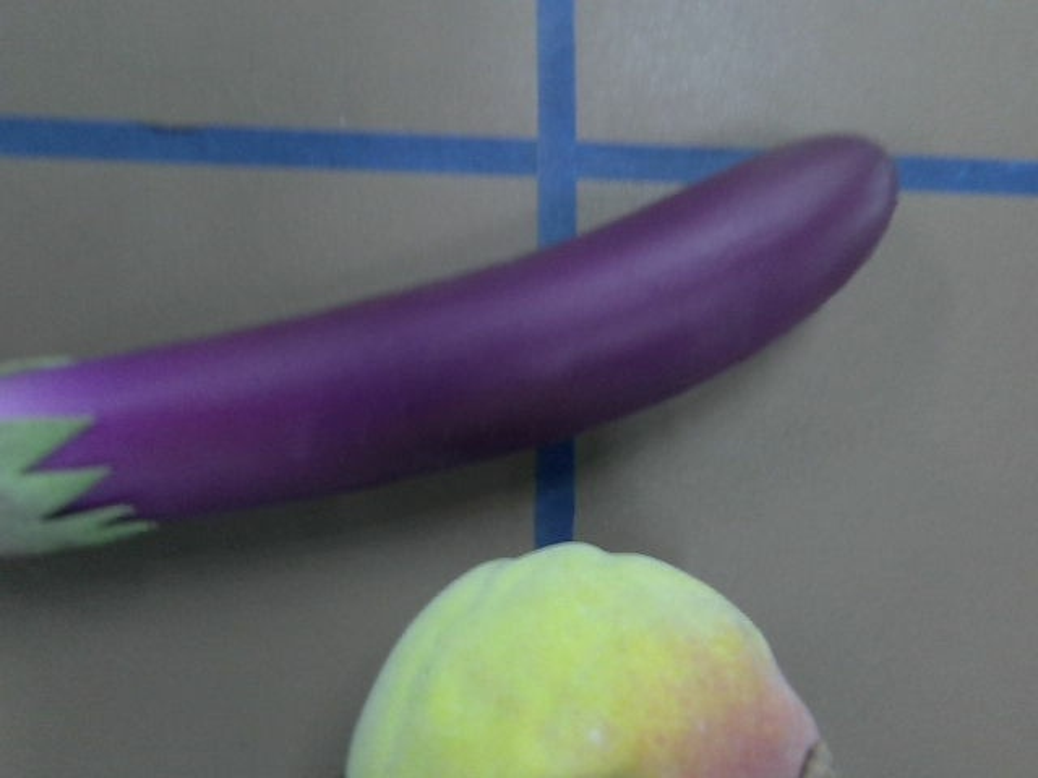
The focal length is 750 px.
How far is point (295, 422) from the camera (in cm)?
14.6
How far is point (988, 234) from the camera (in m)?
0.201
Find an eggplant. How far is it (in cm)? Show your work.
Pixel: (513, 355)
Endpoints: (426, 286), (476, 459)
Span in the image = sqrt((476 - 426)^2 + (459 - 286)^2) = 180 px
Physical span: about 3.8 cm
Distance = focal length * physical span / span in the image = 750 * 3.8 / 180 = 15.8 cm
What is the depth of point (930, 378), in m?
0.195
